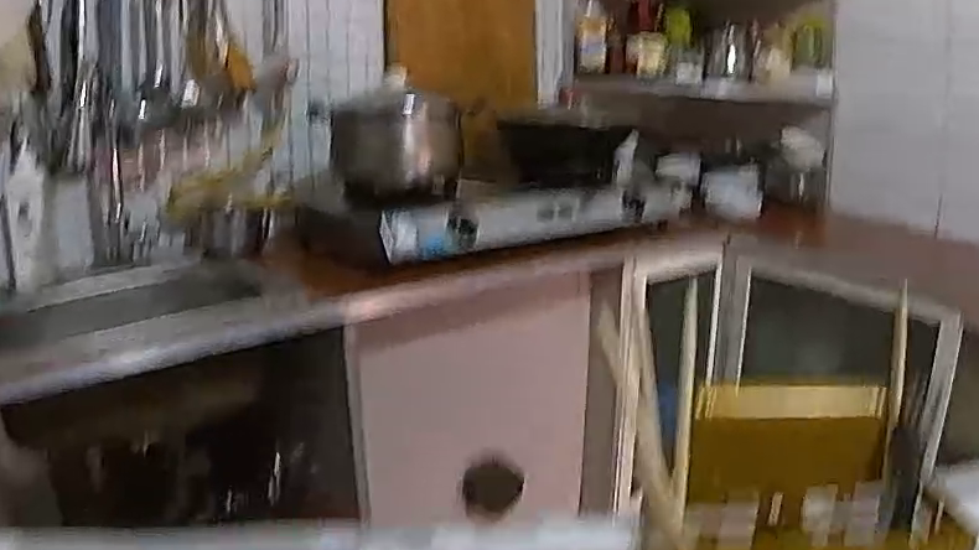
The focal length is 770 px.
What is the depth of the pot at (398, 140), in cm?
135.6
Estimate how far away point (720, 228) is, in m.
1.573
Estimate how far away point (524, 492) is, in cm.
151.3
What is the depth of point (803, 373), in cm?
155.3
